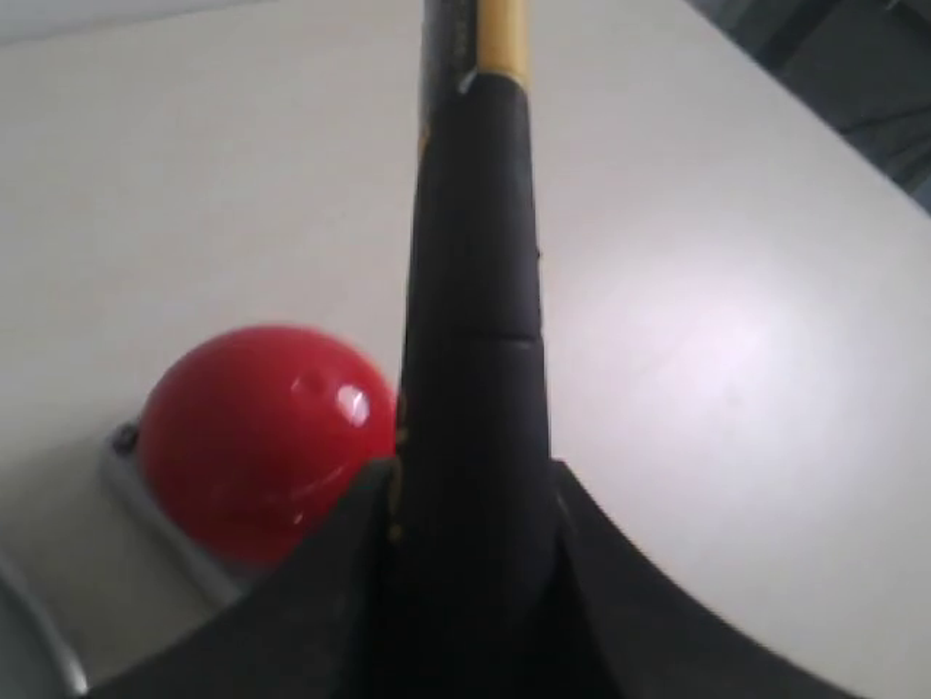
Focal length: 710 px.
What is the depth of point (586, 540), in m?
0.088
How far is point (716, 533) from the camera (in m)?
0.355
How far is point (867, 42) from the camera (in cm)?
280.6
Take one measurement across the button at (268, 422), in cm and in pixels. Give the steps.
Physical span ≈ 9.1 cm
Opposite edges: (154, 530), (350, 347)
Span in the image = sqrt((350 - 154)^2 + (530 - 347)^2) = 268 px
